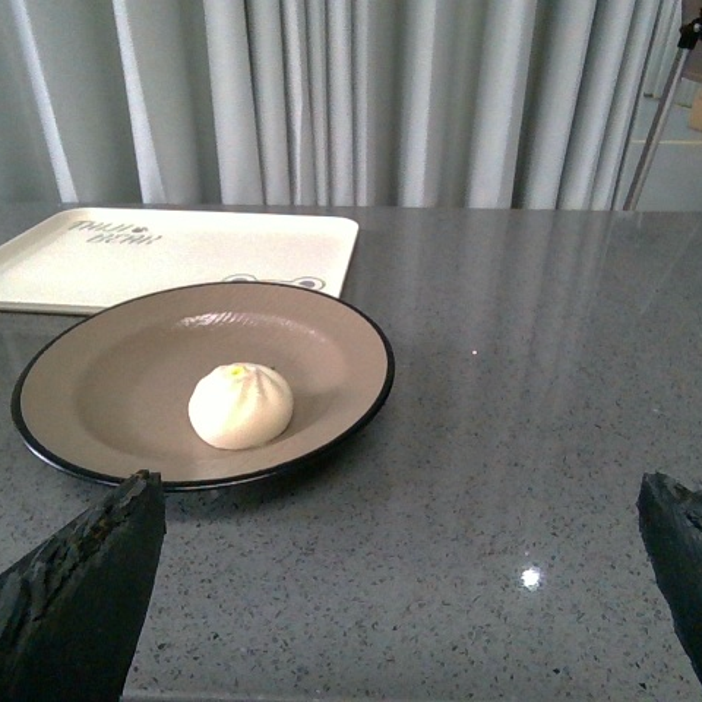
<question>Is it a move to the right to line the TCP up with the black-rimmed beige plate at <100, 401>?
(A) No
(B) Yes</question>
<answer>(A)</answer>
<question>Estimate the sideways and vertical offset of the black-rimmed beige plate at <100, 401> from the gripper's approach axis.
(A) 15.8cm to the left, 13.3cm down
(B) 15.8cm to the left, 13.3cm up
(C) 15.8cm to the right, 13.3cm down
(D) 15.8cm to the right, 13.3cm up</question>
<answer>(A)</answer>
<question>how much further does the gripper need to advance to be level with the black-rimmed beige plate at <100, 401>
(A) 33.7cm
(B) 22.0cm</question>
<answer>(B)</answer>
